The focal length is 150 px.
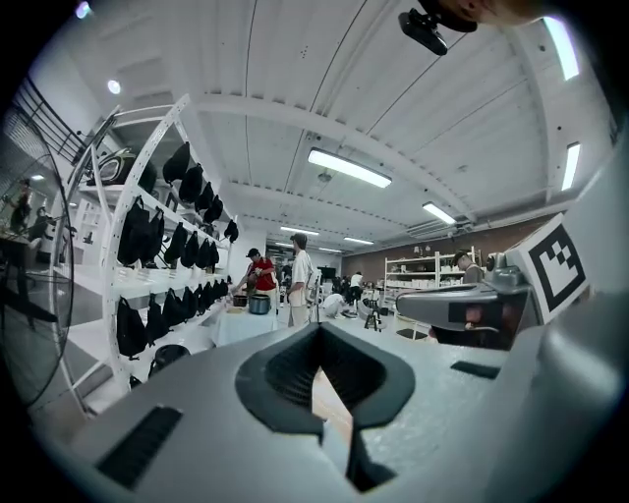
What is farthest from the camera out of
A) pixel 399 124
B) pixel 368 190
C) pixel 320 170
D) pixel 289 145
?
pixel 368 190

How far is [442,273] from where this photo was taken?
3104mm

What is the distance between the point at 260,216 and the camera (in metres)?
4.591

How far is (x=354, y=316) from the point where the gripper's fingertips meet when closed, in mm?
4505

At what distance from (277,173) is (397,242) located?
14.996 ft

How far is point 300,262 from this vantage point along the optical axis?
1.717 m

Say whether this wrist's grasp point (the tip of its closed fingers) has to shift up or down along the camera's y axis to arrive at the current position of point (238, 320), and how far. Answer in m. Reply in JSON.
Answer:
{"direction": "down", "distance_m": 0.742}

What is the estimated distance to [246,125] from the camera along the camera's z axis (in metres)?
1.456

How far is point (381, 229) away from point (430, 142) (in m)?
3.398

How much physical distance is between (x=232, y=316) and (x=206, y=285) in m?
0.442

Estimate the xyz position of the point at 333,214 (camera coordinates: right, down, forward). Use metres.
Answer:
(0.474, -0.939, 3.997)

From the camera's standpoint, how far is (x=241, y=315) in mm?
1481

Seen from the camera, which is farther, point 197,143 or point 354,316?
point 354,316

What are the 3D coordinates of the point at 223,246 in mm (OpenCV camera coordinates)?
(-1237, -36, 1794)

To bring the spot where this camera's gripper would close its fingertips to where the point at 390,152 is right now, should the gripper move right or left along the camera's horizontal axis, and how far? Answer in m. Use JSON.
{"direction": "right", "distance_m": 0.987}

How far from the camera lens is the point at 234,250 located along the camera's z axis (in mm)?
4899

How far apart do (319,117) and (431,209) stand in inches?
99.22

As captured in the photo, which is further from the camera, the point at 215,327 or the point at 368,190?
the point at 368,190

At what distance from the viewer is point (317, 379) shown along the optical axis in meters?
0.503

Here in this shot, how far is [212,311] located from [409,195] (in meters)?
3.724

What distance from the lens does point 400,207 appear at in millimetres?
3207

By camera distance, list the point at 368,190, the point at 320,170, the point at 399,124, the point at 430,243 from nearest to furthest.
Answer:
the point at 399,124
the point at 320,170
the point at 368,190
the point at 430,243

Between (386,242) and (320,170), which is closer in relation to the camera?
(320,170)

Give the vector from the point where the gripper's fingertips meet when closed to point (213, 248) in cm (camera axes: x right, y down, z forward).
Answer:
(-105.1, -6.1, 122.7)

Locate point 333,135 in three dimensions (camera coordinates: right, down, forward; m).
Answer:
(0.193, -1.275, 1.419)

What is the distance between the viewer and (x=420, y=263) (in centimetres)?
393.1

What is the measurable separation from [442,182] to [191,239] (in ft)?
11.704
